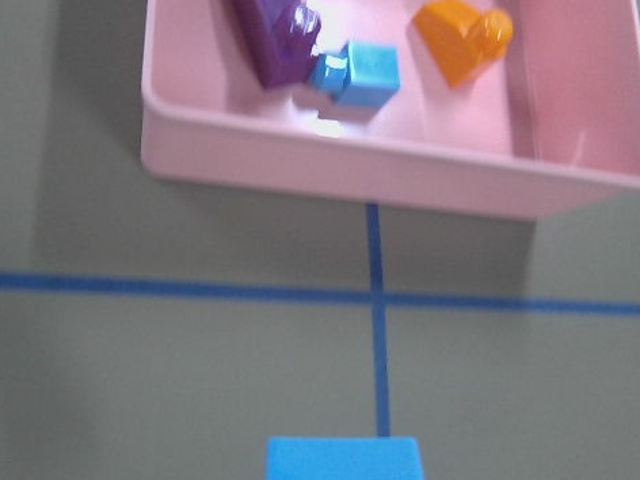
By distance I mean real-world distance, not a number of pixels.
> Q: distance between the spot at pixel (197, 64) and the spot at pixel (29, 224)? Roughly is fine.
15 cm.
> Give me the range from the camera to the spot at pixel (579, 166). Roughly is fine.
47 cm.
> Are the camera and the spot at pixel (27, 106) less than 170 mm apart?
No.
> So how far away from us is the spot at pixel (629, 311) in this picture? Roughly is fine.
51 cm.
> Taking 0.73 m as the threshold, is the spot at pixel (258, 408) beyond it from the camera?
No.
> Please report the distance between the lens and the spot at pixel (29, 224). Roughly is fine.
36 cm.
